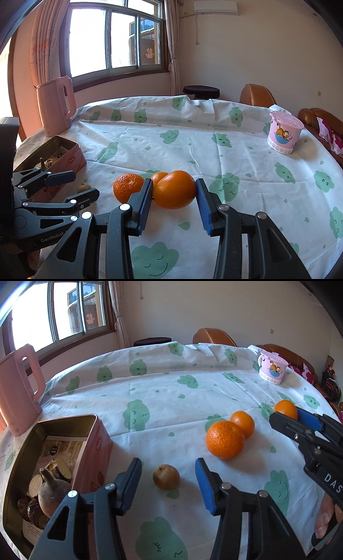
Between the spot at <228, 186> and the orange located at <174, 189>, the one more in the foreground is the orange located at <174, 189>.
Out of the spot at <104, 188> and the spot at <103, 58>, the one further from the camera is the spot at <103, 58>.
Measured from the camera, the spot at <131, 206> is 7.7 cm away.
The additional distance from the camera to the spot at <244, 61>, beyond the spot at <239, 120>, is 130.3 cm.
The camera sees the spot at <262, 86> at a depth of 107.3 cm.
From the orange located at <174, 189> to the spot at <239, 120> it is 32.0 cm.
